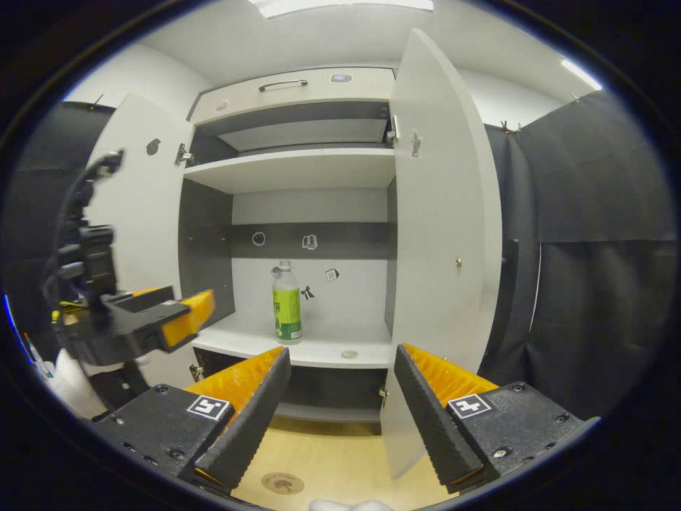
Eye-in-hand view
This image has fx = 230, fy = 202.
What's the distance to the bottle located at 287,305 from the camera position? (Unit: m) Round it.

0.48 metres

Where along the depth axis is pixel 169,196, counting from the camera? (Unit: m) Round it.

0.36 metres

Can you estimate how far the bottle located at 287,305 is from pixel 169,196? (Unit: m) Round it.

0.38 metres

